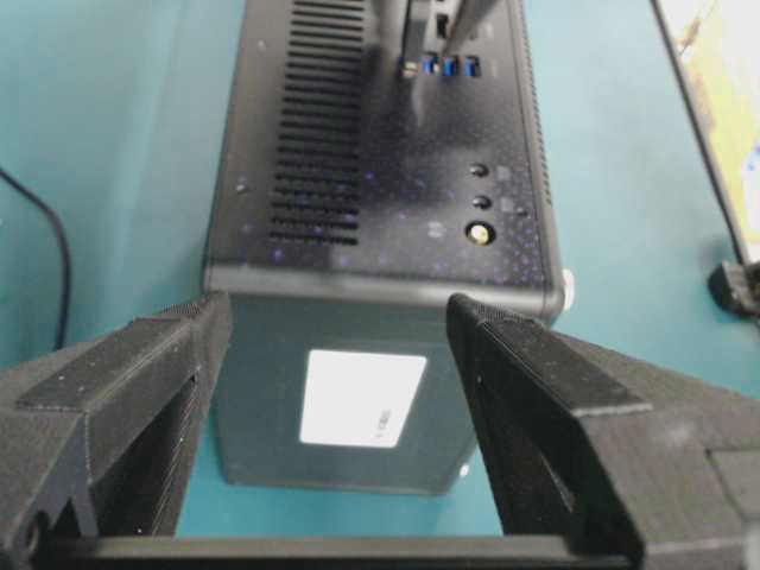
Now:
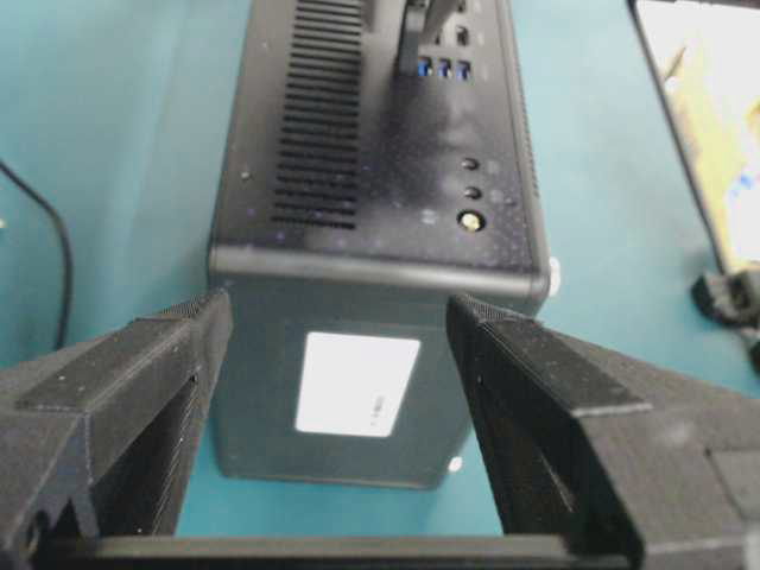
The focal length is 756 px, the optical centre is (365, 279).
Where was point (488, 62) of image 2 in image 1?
[498, 57]
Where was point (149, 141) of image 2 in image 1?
[147, 133]
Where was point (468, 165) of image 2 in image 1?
[477, 171]
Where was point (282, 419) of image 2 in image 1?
[284, 431]
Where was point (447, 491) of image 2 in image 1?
[456, 497]
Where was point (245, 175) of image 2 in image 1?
[240, 188]
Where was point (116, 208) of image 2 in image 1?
[115, 204]
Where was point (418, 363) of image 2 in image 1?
[425, 379]
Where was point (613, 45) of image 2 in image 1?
[627, 23]
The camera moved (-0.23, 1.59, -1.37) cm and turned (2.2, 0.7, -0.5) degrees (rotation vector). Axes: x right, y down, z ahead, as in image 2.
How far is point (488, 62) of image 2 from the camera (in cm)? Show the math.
Same point in image 1: (498, 57)
Lens distortion: small
Corrected for the turn = (498, 57) rotated by (-2.2, -0.7, 0.5) degrees = (489, 90)
Parallax in y = 90 - 62 = 28 px
Pixels from centre = 90 - 279 = -189 px
Depth = (focal length * move down - pixels from centre * move ahead) / parallax = (756 * 1.59 - (-189) * (-1.37)) / 28 = (1202.04 - 258.93) / 28 = 943.11 / 28 = 33.7 cm
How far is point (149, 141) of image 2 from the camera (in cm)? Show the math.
Same point in image 1: (147, 133)
Lens distortion: small
Corrected for the turn = (147, 133) rotated by (-2.2, -0.7, 0.5) degrees = (140, 161)
Parallax in y = 161 - 141 = 20 px
Pixels from centre = 161 - 279 = -118 px
Depth = (focal length * move down - pixels from centre * move ahead) / parallax = (756 * 1.59 - (-118) * (-1.37)) / 20 = (1202.04 - 161.66) / 20 = 1040.38 / 20 = 52.0 cm
